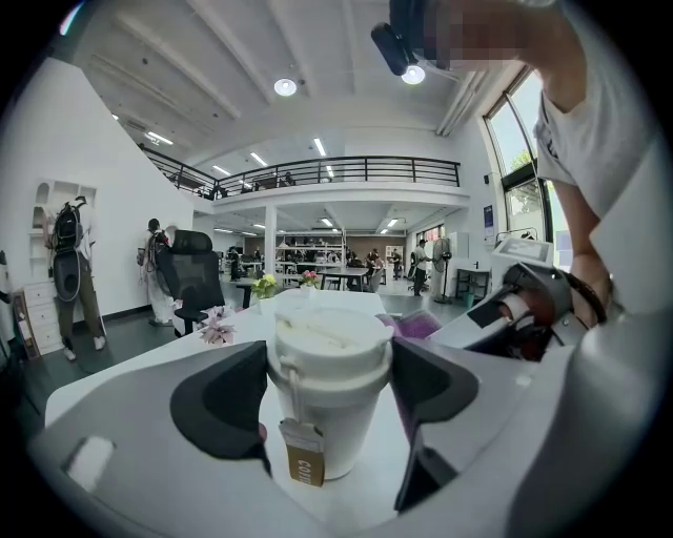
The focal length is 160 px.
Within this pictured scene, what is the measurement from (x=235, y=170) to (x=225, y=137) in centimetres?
252.8

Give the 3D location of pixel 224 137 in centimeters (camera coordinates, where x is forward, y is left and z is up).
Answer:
(441.8, 415.6, 500.6)

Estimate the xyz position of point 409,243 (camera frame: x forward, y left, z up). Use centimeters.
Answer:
(626.9, -327.5, 95.8)

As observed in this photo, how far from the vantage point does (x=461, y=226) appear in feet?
12.274

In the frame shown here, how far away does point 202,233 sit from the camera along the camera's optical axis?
1.030m

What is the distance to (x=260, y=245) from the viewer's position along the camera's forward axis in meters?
7.392

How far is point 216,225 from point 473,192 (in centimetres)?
907.7

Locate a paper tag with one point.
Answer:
[305,462]

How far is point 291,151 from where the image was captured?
6.039 m

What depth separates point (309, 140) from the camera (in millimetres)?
5385

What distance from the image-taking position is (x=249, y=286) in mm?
1179

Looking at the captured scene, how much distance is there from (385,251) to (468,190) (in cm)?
390.6

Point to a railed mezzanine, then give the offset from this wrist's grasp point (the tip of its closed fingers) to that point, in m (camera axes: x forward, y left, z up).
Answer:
[317,168], offset (4.284, 0.458, 3.027)

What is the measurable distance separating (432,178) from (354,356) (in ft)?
16.875

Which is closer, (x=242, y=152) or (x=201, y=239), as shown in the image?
(x=201, y=239)

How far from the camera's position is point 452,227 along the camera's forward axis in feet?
13.663

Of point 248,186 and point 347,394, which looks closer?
point 347,394

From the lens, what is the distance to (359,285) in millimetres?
2109

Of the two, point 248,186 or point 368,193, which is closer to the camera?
point 368,193
